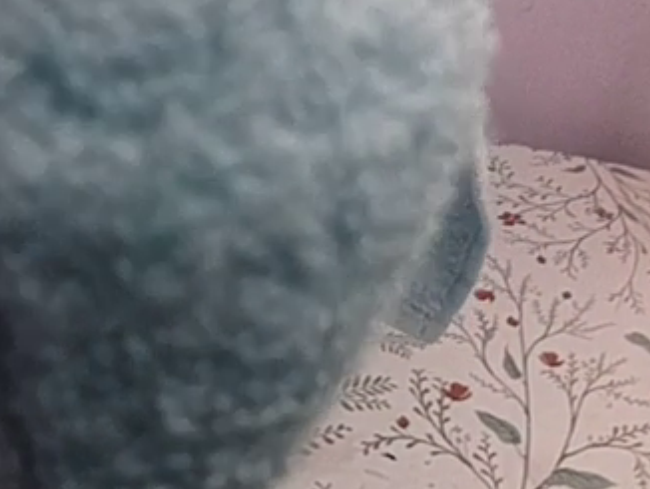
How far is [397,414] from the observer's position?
274 millimetres

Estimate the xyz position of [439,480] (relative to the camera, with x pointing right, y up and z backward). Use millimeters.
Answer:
(45, -87, -244)

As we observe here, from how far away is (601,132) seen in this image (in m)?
0.590

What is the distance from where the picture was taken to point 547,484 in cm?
24.4

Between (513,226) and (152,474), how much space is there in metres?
0.403

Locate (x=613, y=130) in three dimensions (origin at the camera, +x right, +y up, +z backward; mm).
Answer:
(268, 102, -587)

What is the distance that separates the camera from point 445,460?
25.3 centimetres

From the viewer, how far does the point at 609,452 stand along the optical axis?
0.852ft

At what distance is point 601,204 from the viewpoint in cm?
46.9

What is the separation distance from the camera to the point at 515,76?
58.1cm

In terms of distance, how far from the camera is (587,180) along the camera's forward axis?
1.657ft

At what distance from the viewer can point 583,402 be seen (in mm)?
285

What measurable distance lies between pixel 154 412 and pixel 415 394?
0.248m

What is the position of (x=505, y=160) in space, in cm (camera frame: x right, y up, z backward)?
(14.3, 6.5, -52.3)
